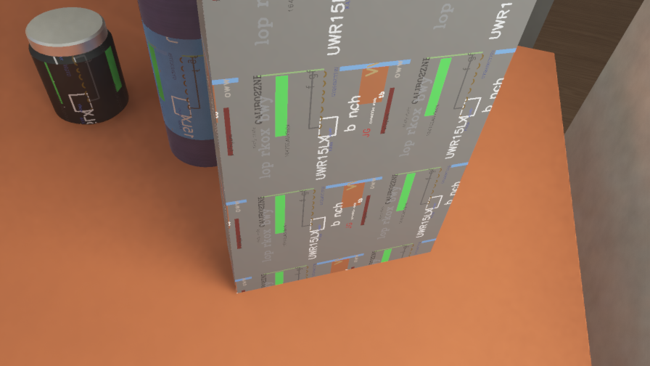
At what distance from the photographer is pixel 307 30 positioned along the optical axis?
9.89 inches

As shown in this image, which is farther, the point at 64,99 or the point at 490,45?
the point at 64,99

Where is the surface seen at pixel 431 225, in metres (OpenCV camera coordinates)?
(0.095, 0.038, 0.433)

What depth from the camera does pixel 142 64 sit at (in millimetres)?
636

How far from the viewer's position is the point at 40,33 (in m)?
0.485

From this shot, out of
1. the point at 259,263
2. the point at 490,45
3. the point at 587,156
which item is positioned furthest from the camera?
the point at 587,156

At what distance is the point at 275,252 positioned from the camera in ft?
1.291

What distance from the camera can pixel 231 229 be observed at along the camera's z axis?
0.355 metres

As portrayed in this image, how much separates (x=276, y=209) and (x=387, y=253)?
0.459 feet

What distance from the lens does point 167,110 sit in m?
0.478

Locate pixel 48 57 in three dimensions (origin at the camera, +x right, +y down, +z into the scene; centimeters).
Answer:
(-27.7, -12.6, 48.5)

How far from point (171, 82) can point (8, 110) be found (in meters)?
0.252

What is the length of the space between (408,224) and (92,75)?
1.181 feet

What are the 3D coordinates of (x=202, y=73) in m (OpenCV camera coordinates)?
(-0.110, -0.098, 0.435)

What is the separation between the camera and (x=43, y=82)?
0.516 meters

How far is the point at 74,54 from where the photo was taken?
1.591 feet

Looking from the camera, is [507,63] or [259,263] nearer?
[507,63]

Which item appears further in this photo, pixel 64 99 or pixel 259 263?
pixel 64 99

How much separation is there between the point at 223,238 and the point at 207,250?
0.064 ft

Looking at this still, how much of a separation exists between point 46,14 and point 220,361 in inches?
15.79

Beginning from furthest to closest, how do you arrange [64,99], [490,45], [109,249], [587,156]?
[587,156] > [64,99] > [109,249] > [490,45]

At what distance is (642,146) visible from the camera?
1.880ft

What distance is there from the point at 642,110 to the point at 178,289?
57.5 cm
